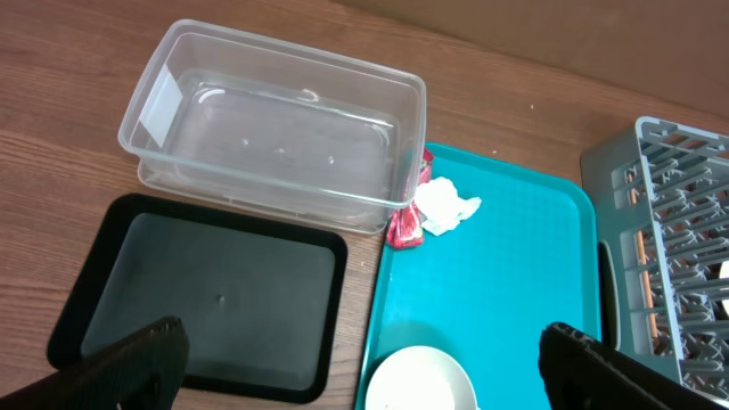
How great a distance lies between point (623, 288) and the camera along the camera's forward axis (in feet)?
1.566

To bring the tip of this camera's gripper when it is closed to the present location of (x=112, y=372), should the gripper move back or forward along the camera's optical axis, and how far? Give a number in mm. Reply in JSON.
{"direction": "back", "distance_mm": 28}

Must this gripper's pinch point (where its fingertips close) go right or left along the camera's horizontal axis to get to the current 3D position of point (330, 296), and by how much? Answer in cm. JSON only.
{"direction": "left", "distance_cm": 4.1}

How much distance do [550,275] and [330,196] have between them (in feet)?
1.085

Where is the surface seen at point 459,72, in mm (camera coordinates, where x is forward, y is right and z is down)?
(624, 159, -226)

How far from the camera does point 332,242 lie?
466mm

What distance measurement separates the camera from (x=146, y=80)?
0.396 m

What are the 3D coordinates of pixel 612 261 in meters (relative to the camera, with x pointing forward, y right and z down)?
(0.504, 0.339, 0.076)

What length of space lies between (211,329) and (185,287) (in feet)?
0.189

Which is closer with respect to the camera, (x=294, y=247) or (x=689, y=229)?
(x=294, y=247)

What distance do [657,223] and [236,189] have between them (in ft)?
1.715

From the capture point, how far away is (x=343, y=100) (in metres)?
0.532

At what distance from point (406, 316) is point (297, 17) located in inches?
19.50

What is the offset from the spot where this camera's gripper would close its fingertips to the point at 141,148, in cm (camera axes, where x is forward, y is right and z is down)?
(27.7, -22.6, -9.2)

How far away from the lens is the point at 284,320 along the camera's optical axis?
1.406 feet

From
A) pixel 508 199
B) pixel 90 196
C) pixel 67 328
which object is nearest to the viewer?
pixel 67 328

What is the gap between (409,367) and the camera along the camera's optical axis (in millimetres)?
421

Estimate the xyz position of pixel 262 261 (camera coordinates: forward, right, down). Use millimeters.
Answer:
(449, -125, 67)

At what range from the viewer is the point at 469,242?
509mm

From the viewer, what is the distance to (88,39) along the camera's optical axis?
520 millimetres

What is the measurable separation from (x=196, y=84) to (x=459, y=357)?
0.498 meters

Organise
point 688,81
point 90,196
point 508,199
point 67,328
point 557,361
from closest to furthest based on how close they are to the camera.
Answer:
1. point 557,361
2. point 67,328
3. point 90,196
4. point 508,199
5. point 688,81

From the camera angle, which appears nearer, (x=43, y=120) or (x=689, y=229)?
(x=43, y=120)

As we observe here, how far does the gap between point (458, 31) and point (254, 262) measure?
1.676 ft

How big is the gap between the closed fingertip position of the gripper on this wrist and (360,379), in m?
0.357

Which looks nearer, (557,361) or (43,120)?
(557,361)

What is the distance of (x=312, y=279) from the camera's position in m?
0.452
